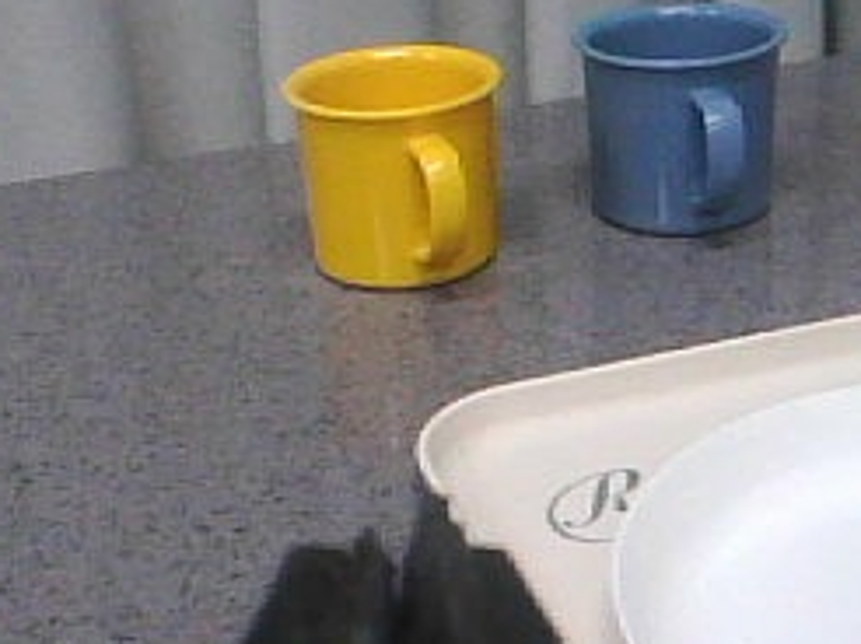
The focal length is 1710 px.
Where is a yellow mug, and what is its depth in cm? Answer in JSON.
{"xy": [393, 159], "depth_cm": 58.6}
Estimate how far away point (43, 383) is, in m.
0.56
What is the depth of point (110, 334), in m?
0.60
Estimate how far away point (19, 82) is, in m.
0.73
